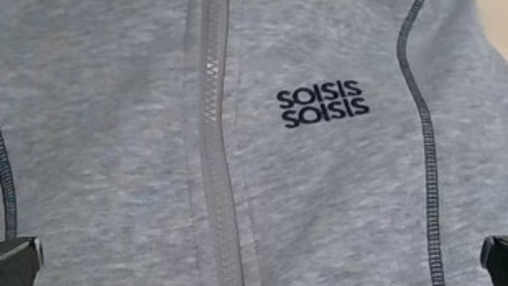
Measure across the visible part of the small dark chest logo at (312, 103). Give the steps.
Real span ≈ 4.0 cm
Opposite edges: (282, 109), (363, 95)
Span in the image = √((363 - 282)² + (109 - 95)²) = 82 px
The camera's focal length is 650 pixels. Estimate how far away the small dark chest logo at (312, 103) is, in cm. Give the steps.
Depth = focal length · real span / span in the image = 650 · 4.0 / 82 = 31.7 cm
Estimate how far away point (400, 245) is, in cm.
26.6
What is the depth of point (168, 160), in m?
0.278
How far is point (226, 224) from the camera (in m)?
0.268
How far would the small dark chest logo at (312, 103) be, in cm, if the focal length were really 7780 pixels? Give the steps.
Depth = focal length · real span / span in the image = 7780 · 4.0 / 82 = 379.5 cm
